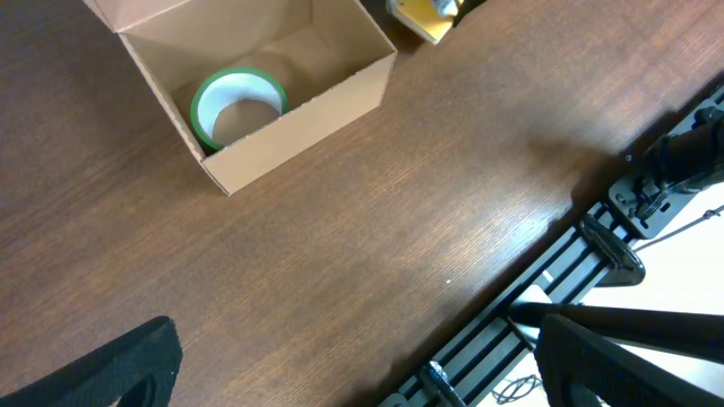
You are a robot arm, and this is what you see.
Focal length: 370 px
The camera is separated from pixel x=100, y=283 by 13.5in.
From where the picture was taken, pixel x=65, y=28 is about 15.5in away.
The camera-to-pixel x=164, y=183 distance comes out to 14.6in.
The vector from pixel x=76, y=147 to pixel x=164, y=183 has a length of 3.8in.
